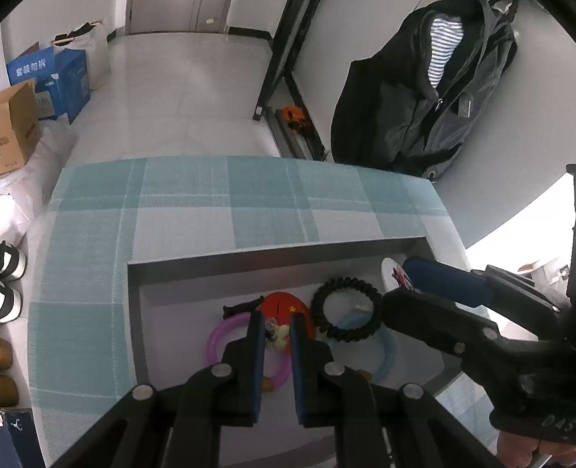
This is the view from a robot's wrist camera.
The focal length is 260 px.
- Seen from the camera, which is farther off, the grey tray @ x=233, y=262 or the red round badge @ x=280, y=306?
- The red round badge is the more distant one.
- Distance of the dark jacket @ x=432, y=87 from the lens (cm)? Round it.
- Roughly 27 cm from the viewpoint.
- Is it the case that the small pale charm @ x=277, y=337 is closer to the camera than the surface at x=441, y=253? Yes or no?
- yes
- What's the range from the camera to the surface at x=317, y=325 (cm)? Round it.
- Looks like 15 cm.
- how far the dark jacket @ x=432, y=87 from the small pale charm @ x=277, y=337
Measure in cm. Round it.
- Straight line: 36 cm.
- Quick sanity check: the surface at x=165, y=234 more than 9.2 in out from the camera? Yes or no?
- no
